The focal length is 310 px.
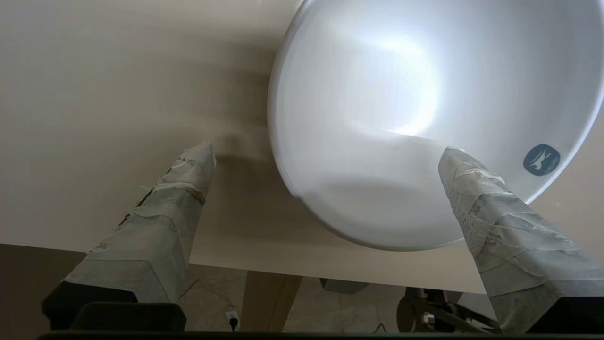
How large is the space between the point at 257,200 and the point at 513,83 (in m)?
0.142

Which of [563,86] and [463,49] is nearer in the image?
[563,86]

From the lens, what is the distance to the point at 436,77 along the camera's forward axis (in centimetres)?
15.1

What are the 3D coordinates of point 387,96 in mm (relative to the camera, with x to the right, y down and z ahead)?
(43, -40, 156)

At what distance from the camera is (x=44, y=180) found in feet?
0.560

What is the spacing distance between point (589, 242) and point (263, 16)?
0.277 m

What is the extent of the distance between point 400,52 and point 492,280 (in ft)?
0.347

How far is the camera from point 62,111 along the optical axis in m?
0.156

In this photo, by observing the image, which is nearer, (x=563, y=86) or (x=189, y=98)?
(x=563, y=86)

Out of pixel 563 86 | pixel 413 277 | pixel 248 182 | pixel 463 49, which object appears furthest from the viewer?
pixel 413 277

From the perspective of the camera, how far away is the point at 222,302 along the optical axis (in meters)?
1.437

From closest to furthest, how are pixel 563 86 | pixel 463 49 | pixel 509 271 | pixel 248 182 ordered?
1. pixel 509 271
2. pixel 563 86
3. pixel 463 49
4. pixel 248 182

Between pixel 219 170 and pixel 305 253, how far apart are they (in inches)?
3.20

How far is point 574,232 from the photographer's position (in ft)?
0.730

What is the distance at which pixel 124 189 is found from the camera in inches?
6.98

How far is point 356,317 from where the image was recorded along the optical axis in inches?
60.83

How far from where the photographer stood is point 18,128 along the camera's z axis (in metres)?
0.158

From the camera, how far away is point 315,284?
142.2 centimetres

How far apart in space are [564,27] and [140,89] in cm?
18.4

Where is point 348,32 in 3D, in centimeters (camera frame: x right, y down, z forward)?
(2.1, -6.4, 13.9)

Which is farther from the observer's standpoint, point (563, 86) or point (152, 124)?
point (152, 124)

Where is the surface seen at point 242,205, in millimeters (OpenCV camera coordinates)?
(-37, 19, 188)

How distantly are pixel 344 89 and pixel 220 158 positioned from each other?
3.08 inches
